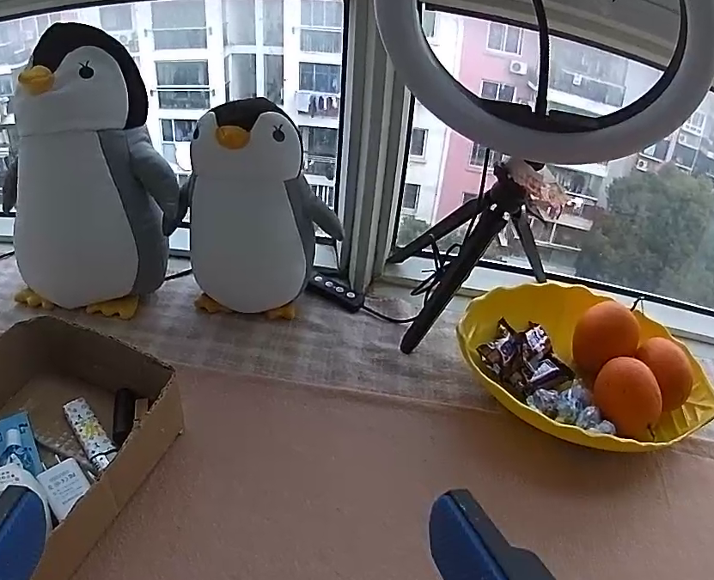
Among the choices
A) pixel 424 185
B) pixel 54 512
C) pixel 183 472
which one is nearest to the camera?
pixel 54 512

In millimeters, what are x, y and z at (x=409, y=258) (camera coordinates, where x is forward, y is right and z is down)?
(631, 63, -38)

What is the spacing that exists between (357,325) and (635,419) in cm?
29.8

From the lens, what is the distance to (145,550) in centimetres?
31.7

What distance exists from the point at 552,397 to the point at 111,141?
0.47m

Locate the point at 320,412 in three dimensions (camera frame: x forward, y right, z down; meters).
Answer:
(0.447, -0.030, 0.105)

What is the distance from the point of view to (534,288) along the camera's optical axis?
560 millimetres

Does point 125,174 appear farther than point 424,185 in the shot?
No

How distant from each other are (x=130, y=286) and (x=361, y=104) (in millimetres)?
300

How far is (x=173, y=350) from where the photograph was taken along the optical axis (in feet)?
1.60

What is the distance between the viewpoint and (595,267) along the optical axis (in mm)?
635

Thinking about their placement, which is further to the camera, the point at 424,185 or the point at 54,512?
the point at 424,185

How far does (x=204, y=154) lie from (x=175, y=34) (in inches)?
6.44

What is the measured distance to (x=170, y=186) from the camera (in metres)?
0.49

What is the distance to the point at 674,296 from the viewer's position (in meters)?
0.64

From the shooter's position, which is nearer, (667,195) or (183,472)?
(183,472)

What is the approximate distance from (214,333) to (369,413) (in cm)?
17.9

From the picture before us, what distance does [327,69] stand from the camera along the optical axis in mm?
520

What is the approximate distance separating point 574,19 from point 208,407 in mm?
490

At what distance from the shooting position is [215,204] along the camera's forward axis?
482 mm

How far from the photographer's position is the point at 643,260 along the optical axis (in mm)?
620

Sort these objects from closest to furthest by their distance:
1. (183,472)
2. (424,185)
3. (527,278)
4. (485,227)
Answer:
1. (183,472)
2. (485,227)
3. (424,185)
4. (527,278)

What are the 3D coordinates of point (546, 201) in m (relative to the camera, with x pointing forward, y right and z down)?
(0.485, 0.185, -0.086)
